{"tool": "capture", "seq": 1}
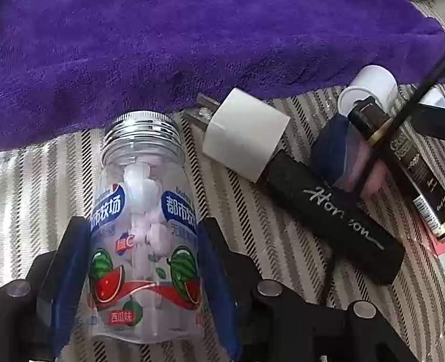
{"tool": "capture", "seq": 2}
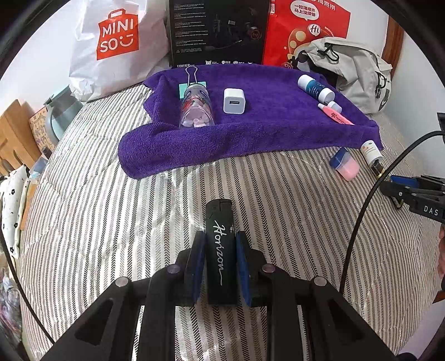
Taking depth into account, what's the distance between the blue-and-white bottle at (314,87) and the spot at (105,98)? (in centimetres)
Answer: Going straight from the blue-and-white bottle at (314,87) to the spot at (105,98) covers 43.8 cm.
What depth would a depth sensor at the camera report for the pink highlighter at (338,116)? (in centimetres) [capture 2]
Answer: The camera's distance to the pink highlighter at (338,116) comes out to 21.1 cm.
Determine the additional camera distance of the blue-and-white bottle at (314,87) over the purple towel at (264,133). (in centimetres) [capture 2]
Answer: The extra depth of the blue-and-white bottle at (314,87) over the purple towel at (264,133) is 8.7 cm.
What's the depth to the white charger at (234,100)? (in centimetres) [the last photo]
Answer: The range from the camera to the white charger at (234,100) is 19.2 cm.
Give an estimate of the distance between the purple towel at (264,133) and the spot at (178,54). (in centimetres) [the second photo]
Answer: From the purple towel at (264,133) to the spot at (178,54) it is 31.3 cm.
